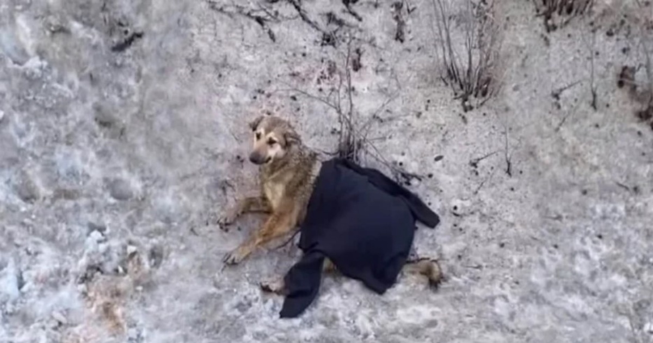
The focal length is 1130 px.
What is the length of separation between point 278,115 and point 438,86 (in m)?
0.83

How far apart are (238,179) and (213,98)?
449 mm

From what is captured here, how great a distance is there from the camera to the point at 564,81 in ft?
18.6

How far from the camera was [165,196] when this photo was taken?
5176 mm

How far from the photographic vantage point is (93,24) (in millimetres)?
5484

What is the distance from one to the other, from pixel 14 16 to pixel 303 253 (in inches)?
69.9

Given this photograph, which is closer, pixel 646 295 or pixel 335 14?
pixel 646 295

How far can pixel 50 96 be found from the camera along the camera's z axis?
5.25 m

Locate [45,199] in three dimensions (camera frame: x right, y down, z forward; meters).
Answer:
(-1.25, 0.12, 5.01)

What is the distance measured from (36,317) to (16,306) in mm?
98

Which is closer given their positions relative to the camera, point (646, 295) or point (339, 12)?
point (646, 295)

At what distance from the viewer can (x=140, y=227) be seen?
5.04 meters

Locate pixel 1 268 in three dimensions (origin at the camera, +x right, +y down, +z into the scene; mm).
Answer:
(-1365, 408, 4730)

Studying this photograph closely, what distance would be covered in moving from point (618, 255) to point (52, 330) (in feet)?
8.23

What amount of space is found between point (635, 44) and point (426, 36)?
1.06 m

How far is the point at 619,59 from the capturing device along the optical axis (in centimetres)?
573

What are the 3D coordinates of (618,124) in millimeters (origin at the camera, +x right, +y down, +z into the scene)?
(1446, -230, 5570)

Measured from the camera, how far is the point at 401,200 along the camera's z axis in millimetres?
5148

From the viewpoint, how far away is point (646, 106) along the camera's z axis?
18.4 ft

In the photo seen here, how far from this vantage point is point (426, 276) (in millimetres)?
4980
